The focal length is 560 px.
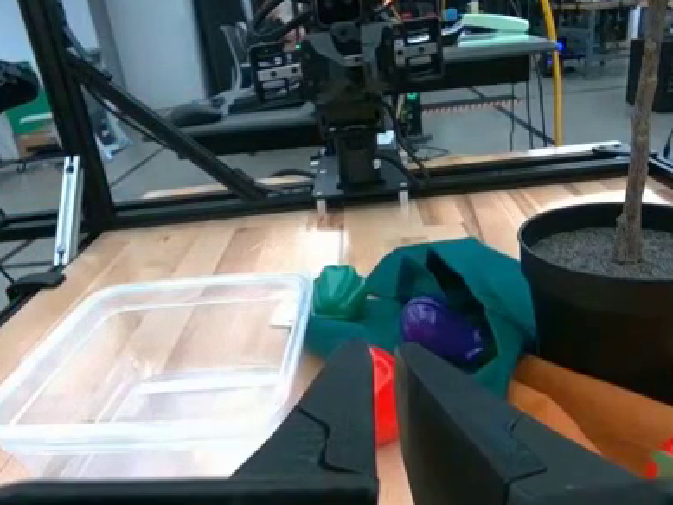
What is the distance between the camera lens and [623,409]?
0.298 metres

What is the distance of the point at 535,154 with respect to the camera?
814mm

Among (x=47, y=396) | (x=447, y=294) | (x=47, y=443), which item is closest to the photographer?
(x=47, y=443)

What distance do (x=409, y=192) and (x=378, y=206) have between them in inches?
2.16

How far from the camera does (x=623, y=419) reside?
0.964 ft

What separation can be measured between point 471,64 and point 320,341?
76.0cm

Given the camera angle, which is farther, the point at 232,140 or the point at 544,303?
the point at 232,140

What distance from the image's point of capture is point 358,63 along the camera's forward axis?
0.513 meters

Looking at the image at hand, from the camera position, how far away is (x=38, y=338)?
19.85 inches

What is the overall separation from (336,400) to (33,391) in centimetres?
31.1

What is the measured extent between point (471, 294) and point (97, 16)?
15.971ft

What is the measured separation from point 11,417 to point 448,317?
262mm

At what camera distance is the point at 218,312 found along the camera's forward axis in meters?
0.452

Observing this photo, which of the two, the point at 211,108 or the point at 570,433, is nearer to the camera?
the point at 570,433

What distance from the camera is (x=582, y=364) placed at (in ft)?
1.065

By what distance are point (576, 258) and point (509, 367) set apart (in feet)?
0.270

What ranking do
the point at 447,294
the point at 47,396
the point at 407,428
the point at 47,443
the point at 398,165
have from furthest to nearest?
the point at 398,165
the point at 447,294
the point at 47,396
the point at 47,443
the point at 407,428

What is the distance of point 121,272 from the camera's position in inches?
24.69

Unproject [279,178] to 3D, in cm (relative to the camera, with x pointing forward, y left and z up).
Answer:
(89.2, 9.1, 11.6)

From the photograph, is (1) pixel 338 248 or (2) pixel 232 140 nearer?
(1) pixel 338 248

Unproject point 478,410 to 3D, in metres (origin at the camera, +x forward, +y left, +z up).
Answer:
(0.077, -0.019, -0.022)

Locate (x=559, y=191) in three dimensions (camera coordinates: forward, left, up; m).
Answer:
(0.705, -0.275, 0.076)

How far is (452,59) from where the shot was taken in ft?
3.292
